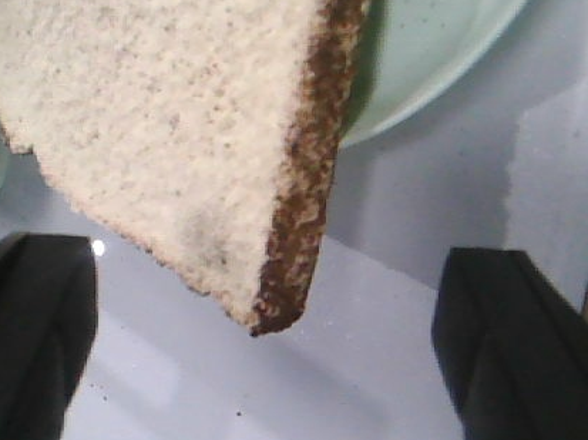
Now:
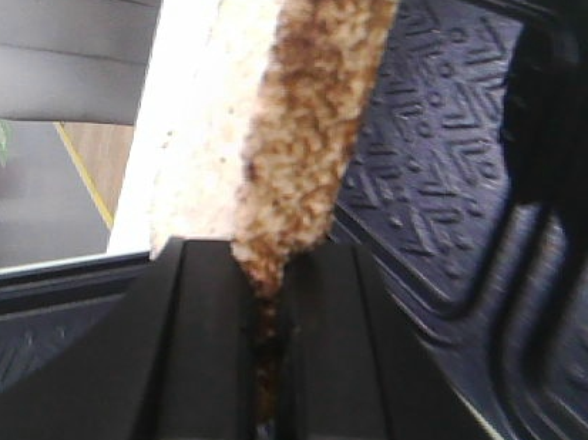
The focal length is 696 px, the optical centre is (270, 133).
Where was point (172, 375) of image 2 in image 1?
on the gripper
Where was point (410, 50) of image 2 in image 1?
out of view
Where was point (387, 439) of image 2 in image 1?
on the gripper
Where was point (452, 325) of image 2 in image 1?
out of view
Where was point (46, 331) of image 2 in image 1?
out of view
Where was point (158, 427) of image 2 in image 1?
on the gripper
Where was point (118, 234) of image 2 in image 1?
out of view
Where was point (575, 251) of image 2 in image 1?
out of view
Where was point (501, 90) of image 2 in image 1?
out of view
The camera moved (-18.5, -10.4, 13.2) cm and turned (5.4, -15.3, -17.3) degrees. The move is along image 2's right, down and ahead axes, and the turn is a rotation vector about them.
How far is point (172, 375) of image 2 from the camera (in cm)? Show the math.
Same point in image 1: it moves with the camera, so can't triangulate
Estimated depth: about 8.2 cm
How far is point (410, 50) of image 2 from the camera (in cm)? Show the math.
Same point in image 1: out of view, so can't triangulate
Estimated depth: about 27.9 cm
